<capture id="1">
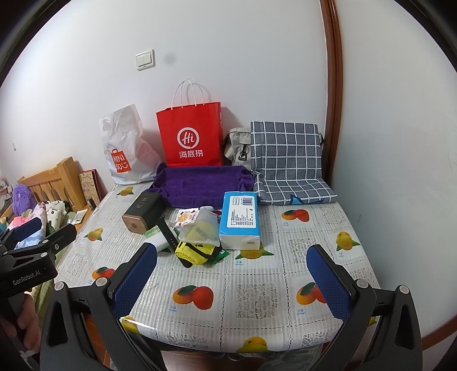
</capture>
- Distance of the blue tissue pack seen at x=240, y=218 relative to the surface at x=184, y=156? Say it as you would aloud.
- Thirty-nine centimetres
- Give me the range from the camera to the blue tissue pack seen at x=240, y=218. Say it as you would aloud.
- Forty centimetres
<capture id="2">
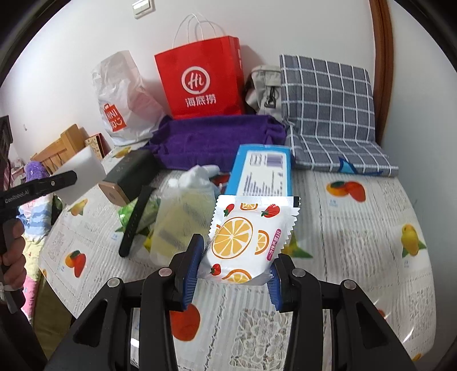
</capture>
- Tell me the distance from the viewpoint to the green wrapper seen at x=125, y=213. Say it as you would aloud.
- Twenty-seven centimetres
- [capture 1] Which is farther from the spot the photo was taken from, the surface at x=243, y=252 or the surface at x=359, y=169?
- The surface at x=359, y=169
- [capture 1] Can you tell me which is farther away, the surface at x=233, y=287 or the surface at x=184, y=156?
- The surface at x=184, y=156
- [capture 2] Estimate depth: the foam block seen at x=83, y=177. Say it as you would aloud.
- Seventeen centimetres
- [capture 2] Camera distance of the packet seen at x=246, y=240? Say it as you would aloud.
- Ten centimetres
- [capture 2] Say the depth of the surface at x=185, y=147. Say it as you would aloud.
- Forty-four centimetres
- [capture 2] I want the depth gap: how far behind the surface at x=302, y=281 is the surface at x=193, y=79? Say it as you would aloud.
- Thirty-four centimetres
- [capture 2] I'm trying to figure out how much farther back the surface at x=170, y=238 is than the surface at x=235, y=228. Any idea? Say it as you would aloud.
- Nine centimetres
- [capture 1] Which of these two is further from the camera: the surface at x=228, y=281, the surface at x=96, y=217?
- The surface at x=96, y=217
